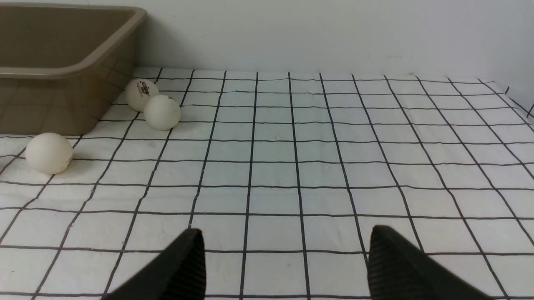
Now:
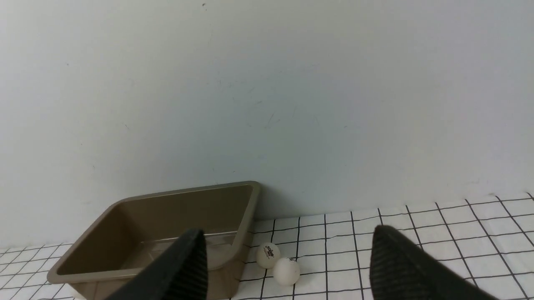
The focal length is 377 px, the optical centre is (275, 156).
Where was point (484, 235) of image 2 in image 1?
[397, 107]
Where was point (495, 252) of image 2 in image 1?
[406, 122]
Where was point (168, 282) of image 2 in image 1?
on the gripper
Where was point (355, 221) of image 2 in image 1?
[260, 80]
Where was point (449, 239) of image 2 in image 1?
[360, 107]
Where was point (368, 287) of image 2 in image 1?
[260, 140]
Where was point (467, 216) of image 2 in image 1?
[382, 90]
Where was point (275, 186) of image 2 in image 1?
[168, 21]
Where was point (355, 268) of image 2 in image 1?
[249, 122]
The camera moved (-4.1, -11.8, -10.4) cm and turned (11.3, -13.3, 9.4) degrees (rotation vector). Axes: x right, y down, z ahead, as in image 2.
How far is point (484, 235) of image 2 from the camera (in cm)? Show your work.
In image 1: (397, 107)
Lens distortion: small
With the camera's turn undone = (397, 107) rotated by (-11.3, 13.3, -9.4) degrees = (496, 152)
Parallax in y = 152 - 235 = -83 px
Pixels from centre = 152 - 156 = -4 px
Depth = (focal length × move down - pixels from centre × move ahead) / parallax = (377 × (-11.8) - (-4) × (-10.4)) / (-83) = (-4448.6 - 41.6) / (-83) = -4490.2 / (-83) = 54.1 cm
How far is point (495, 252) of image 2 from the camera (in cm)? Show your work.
In image 1: (406, 122)
Lens distortion: small
With the camera's turn undone = (406, 122) rotated by (-11.3, 13.3, -9.4) degrees = (512, 166)
Parallax in y = 166 - 252 = -86 px
Pixels from centre = 166 - 156 = 10 px
Depth = (focal length × move down - pixels from centre × move ahead) / parallax = (377 × (-11.8) - 10 × (-10.4)) / (-86) = (-4448.6 - (-104)) / (-86) = -4344.6 / (-86) = 50.5 cm
